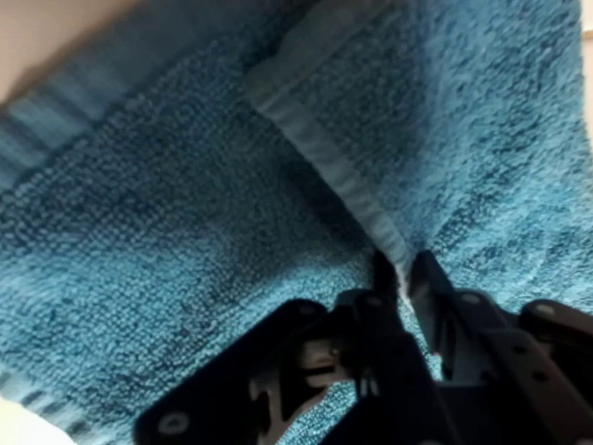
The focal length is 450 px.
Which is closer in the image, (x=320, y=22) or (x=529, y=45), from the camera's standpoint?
(x=320, y=22)

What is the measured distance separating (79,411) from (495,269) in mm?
157

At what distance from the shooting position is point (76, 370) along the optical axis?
13.3cm

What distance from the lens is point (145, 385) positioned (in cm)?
14.5

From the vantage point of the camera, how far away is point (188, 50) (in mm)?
109

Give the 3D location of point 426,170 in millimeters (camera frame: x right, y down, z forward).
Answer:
(42, -17, 144)

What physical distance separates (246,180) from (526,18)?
0.333ft

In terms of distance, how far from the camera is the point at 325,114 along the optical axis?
12.2 cm

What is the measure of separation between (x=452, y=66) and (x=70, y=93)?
10.3 cm

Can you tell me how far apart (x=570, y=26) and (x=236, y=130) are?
0.375ft

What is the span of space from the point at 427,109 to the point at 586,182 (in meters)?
0.089

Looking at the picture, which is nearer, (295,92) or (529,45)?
(295,92)

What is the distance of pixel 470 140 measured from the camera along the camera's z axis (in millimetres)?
149

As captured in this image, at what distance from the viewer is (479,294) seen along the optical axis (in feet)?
0.417

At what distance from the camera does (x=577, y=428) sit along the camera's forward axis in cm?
7.1

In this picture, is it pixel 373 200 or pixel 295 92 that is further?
pixel 373 200

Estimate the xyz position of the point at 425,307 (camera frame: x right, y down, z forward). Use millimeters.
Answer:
(43, 28, 148)

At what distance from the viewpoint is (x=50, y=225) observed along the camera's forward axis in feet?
0.371

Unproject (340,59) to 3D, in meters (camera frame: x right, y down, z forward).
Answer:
(0.011, -0.043, 0.118)

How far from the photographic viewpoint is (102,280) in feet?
0.410

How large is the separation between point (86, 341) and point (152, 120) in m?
0.066
